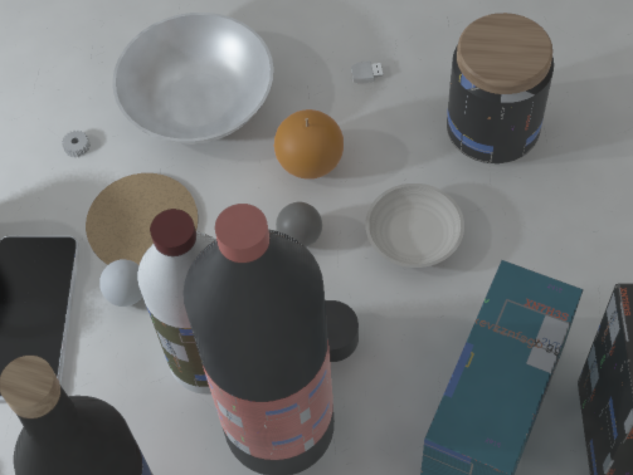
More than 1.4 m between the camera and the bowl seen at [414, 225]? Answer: No.
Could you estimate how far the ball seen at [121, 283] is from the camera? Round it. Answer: 0.95 m.
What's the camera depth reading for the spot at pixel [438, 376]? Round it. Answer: 0.94 m.
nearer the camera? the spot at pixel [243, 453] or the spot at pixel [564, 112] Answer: The spot at pixel [243, 453].
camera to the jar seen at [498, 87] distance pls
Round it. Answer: 0.94 m.
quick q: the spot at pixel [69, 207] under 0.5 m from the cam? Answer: No.
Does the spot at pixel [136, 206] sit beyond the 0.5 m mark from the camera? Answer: Yes.
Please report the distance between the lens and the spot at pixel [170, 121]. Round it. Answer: 1.07 m.
